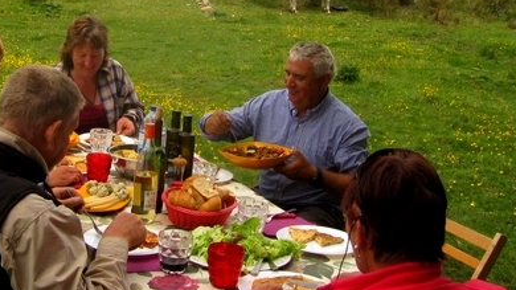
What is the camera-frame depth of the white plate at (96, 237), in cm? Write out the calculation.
Opposite edges: (83, 237), (156, 244)
Physical span across the line of sight ≈ 29.7 cm
Apparent span = √((156 - 83)² + (244 - 237)²) = 73 px
Focal length ≈ 690 px
Distance from the camera = focal length · physical span / apparent span = 690 · 29.7 / 73 = 280.7 cm
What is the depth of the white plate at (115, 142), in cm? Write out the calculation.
Opposite edges: (79, 143), (137, 139)
Physical span across the line of sight ≈ 36.7 cm
Apparent span = √((137 - 79)² + (143 - 139)²) = 58 px
Distance from the camera = focal length · physical span / apparent span = 690 · 36.7 / 58 = 436.6 cm
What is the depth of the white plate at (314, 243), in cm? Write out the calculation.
Opposite edges: (275, 235), (350, 246)
Physical span across the line of sight ≈ 31.3 cm
Apparent span = √((350 - 275)² + (246 - 235)²) = 76 px
Distance from the camera = focal length · physical span / apparent span = 690 · 31.3 / 76 = 284.2 cm
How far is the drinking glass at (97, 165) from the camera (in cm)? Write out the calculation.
Opposite edges: (99, 151), (99, 182)
Physical span across the line of sight ≈ 15.4 cm
Apparent span = 182 - 151 = 31 px
Distance from the camera = focal length · physical span / apparent span = 690 · 15.4 / 31 = 342.8 cm
